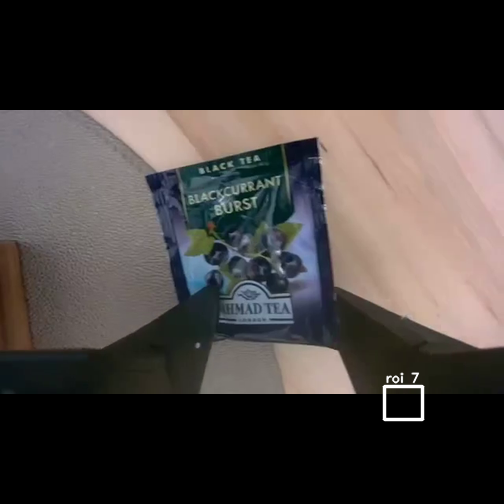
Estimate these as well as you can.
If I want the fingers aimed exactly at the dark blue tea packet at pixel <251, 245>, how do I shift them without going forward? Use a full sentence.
Lining up the fingers on the dark blue tea packet at pixel <251, 245> means moving them 0.010 metres left and 0.028 metres up.
